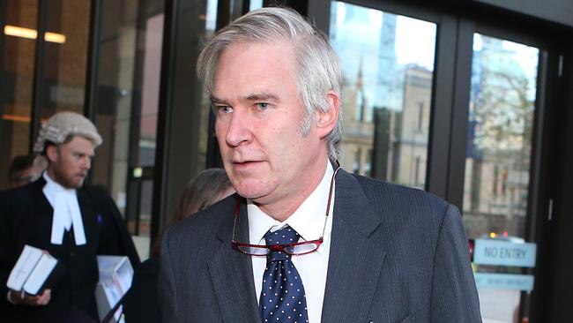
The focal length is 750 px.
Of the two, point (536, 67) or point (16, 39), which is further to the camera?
point (16, 39)

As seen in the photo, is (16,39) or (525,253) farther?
(16,39)

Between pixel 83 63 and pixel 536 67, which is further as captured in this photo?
pixel 83 63

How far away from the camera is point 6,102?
11.3 m

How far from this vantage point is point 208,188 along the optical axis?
2.83m

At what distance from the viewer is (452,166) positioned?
13.5 feet

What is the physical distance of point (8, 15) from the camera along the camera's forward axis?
1056 centimetres

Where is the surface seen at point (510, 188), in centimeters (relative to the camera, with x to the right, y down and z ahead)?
(156, 19, 520)

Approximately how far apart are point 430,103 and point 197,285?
8.92 ft

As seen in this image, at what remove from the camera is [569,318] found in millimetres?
4680

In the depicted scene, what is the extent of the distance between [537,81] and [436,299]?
3633 mm

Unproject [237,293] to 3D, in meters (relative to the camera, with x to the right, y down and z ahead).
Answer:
(-0.11, 0.30, 1.71)

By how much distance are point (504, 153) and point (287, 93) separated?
12.9 ft

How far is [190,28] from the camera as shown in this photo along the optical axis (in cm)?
630

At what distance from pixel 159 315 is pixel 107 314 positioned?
2.51 feet

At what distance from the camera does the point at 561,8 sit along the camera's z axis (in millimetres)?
4332

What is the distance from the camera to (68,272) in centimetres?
395

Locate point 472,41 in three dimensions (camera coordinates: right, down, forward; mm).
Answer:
(1015, -658, 4098)

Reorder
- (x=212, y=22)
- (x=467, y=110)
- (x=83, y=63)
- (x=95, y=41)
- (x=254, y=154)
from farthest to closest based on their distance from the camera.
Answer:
(x=83, y=63) → (x=95, y=41) → (x=212, y=22) → (x=467, y=110) → (x=254, y=154)

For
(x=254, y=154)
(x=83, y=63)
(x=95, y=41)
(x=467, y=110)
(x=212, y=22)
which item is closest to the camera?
(x=254, y=154)

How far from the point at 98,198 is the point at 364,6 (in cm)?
192

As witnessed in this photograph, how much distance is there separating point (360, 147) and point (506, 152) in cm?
102

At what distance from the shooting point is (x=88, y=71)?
8.77 meters
